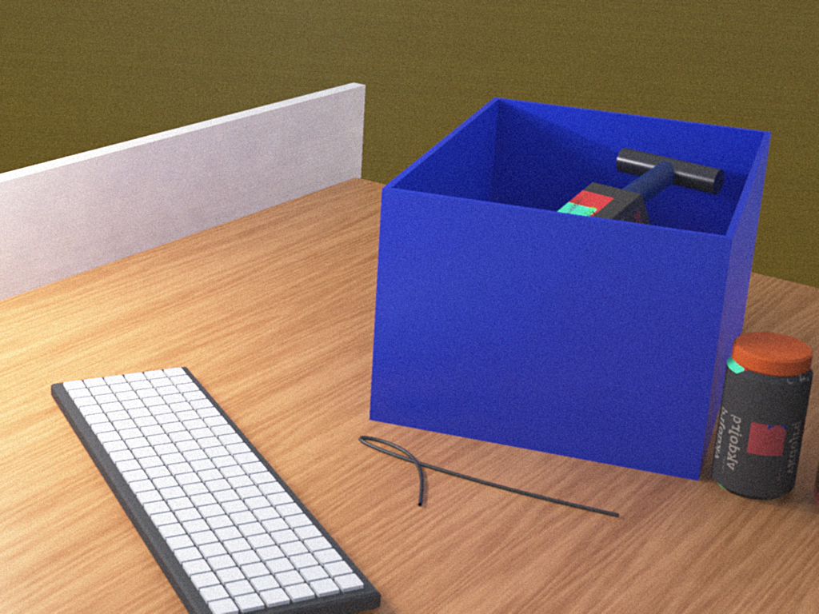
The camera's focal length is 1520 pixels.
Query: I'm trying to tell which is farther from the camera, the surface at (791, 473) or the surface at (714, 108).
Result: the surface at (714, 108)
Query: What's the extra depth of the surface at (363, 97) beyond the surface at (364, 285)?
Result: 0.38 m
Query: Does the jar at (762, 415) fall at a range of less than 2 m from the camera? Write 1 for yes and 0 for no.
Result: 1
